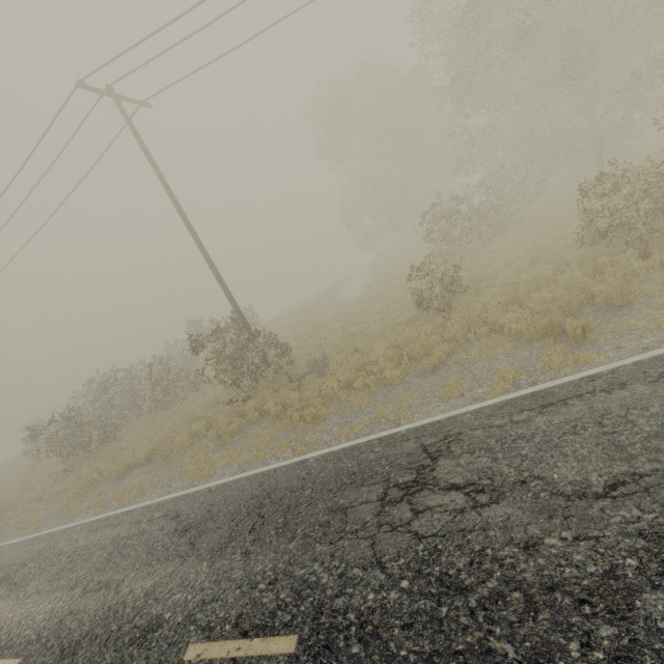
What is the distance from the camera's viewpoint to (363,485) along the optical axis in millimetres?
5758

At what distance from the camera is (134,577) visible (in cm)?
643

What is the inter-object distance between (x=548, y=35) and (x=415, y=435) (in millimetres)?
14596

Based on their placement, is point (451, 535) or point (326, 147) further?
point (326, 147)

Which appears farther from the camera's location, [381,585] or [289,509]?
[289,509]

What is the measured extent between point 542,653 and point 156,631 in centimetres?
525

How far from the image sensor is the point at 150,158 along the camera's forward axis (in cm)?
1218

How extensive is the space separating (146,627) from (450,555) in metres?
4.86

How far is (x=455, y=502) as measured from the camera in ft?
14.9

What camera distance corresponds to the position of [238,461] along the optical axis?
923 cm

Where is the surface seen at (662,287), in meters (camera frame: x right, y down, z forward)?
(6.90, -0.92, 6.94)

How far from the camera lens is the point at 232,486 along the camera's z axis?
25.9 ft

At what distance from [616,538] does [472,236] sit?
15.2 metres

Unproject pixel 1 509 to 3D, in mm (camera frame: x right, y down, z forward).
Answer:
(-15777, 8495, 15852)

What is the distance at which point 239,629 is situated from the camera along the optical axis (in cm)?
438

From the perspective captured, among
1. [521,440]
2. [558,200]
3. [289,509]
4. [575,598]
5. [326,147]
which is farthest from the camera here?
[326,147]

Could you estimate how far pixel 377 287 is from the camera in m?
20.5

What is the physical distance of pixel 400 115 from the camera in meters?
27.8

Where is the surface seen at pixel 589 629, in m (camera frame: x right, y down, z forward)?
(2.20, 2.54, 2.83)

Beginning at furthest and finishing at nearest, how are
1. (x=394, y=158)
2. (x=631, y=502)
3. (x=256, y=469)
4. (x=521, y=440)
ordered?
(x=394, y=158) → (x=256, y=469) → (x=521, y=440) → (x=631, y=502)

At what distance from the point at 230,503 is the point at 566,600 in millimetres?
6139

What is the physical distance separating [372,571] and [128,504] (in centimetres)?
917

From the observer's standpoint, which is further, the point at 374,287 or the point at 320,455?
the point at 374,287
